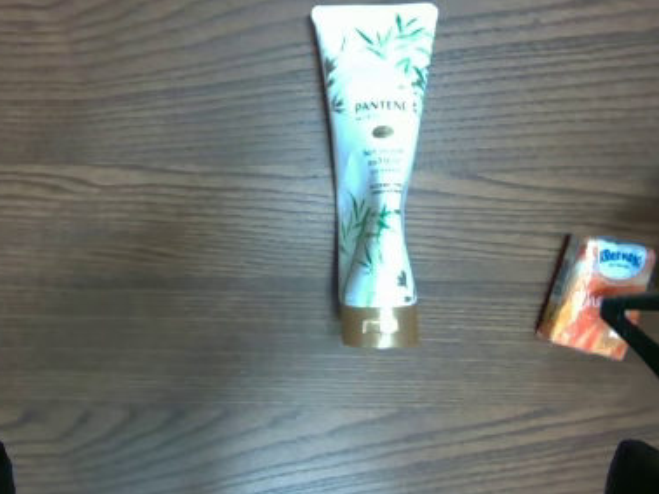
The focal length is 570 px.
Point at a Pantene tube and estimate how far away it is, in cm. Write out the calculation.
Position in the image: (375, 37)
Edge pixels: (374, 6), (374, 346)
Size in pixels = 346 − 6 = 340 px
Physical size ≈ 20.9 cm
Depth = focal length × physical size ÷ size in pixels = 570 × 20.9 ÷ 340 = 35.0 cm
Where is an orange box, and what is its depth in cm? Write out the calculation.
Position in the image: (604, 264)
Edge pixels: (578, 349), (615, 241)
Size in pixels = √((615 − 578)² + (349 − 241)²) = 114 px
Physical size ≈ 7.4 cm
Depth = focal length × physical size ÷ size in pixels = 570 × 7.4 ÷ 114 = 37.0 cm
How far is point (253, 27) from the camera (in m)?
0.36
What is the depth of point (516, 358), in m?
0.40
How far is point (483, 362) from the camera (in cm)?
39.6
